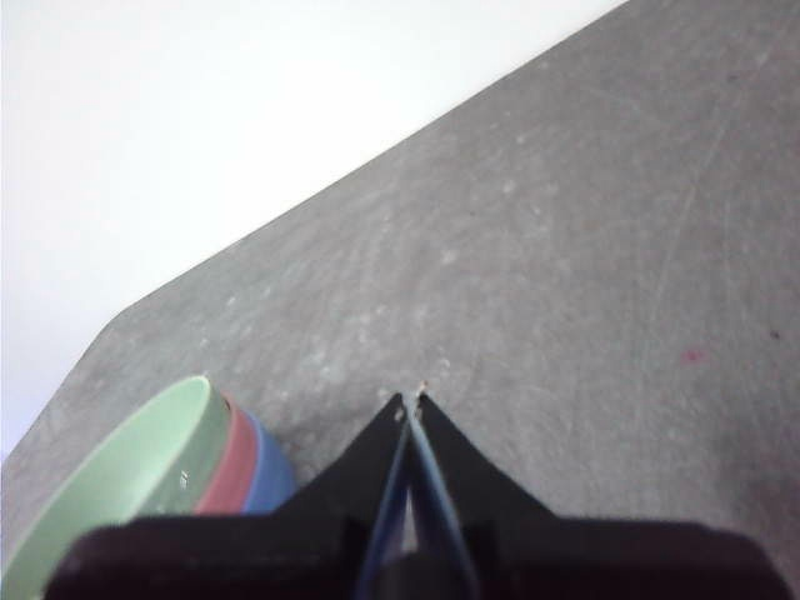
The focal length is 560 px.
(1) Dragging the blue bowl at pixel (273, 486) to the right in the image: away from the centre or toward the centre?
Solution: toward the centre
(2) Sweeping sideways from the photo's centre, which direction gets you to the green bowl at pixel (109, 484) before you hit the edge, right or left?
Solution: left
